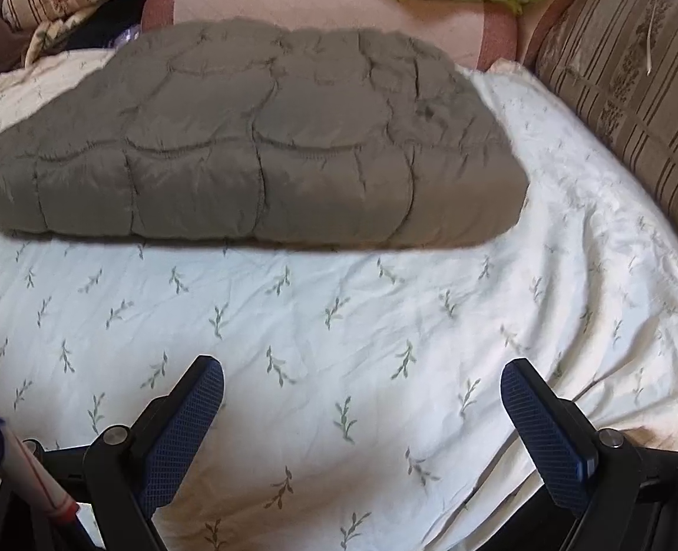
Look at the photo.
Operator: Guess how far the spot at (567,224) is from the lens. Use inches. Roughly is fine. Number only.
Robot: 12
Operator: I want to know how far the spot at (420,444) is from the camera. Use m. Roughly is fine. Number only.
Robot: 0.19
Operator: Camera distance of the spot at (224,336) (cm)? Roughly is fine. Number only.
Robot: 22
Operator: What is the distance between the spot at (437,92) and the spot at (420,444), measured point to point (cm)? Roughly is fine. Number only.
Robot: 30
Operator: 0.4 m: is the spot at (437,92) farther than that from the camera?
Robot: Nope
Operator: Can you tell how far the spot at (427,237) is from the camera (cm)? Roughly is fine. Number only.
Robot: 26
